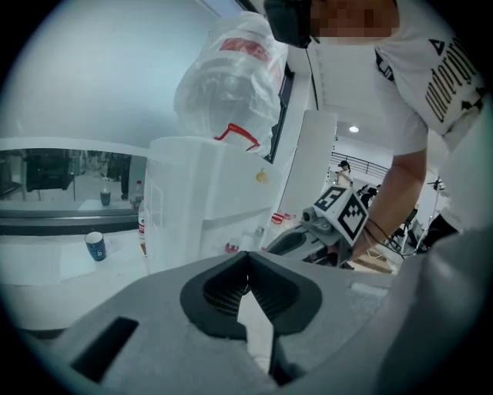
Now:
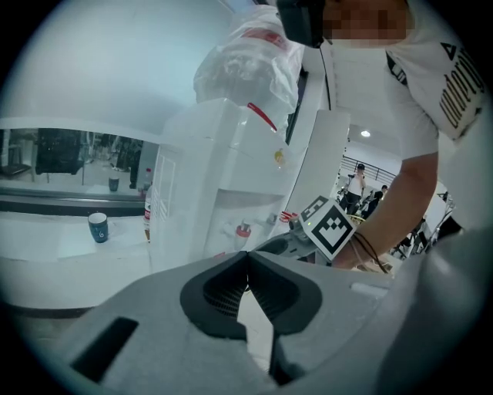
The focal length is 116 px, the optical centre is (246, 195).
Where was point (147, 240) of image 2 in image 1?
[144, 254]
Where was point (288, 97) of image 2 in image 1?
[270, 111]
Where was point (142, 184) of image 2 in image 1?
[133, 197]
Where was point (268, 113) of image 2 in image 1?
[250, 129]
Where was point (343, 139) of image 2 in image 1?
[330, 138]
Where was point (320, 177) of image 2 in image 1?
[310, 177]
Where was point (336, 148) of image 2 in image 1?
[324, 147]
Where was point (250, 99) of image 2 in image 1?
[231, 119]
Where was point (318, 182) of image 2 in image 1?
[308, 182]
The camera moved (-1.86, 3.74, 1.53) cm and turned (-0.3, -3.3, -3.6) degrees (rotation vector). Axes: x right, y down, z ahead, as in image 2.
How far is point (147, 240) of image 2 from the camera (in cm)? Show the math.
Same point in image 1: (144, 254)
Lens distortion: too large to triangulate
Estimated depth ≈ 37.8 cm
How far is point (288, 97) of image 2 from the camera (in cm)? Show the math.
Same point in image 1: (270, 111)
Lens distortion: too large to triangulate
Estimated depth ≈ 23.7 cm
